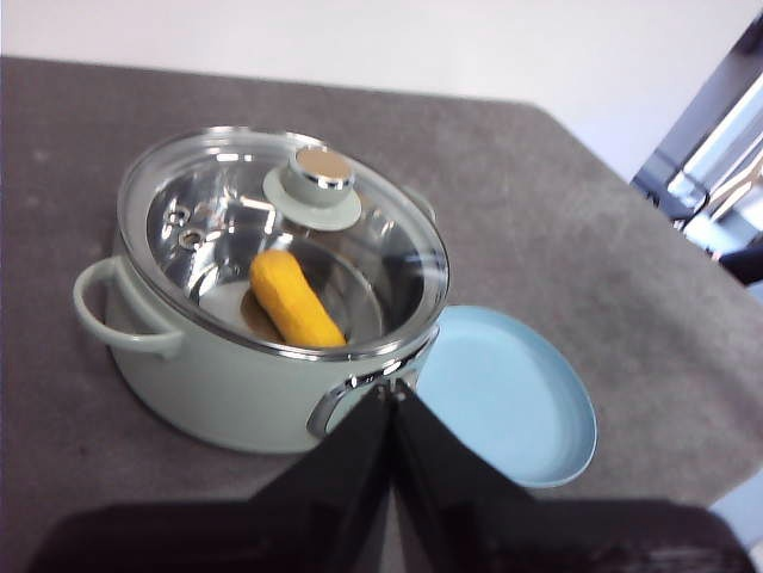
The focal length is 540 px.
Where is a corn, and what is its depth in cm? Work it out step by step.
Location: (291, 299)
Endpoints: (269, 319), (314, 291)
Size in pixels = sqrt((314 - 269)^2 + (319 - 291)^2) = 53 px
Physical size: about 4.2 cm
Distance = focal length * physical size / size in pixels = 540 * 4.2 / 53 = 42.8 cm
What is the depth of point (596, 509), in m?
0.056
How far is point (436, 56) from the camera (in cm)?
97.4
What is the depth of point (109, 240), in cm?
50.5
